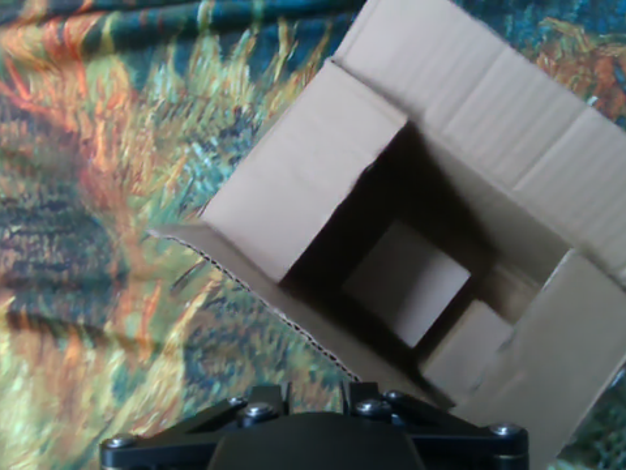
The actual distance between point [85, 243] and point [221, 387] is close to 15.0 cm.
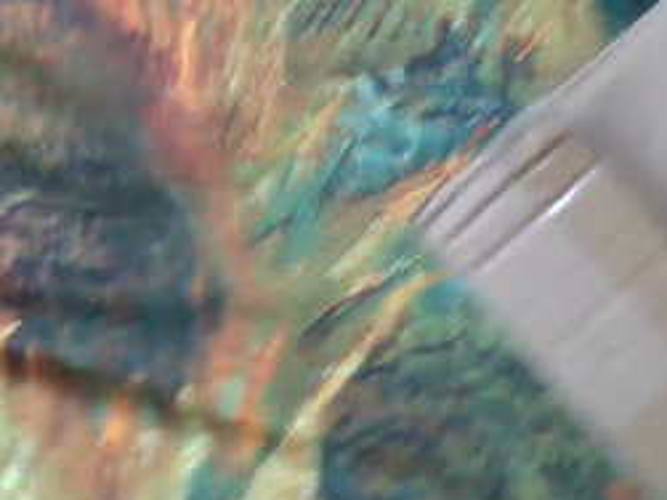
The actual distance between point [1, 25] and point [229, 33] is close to 9.9 cm.
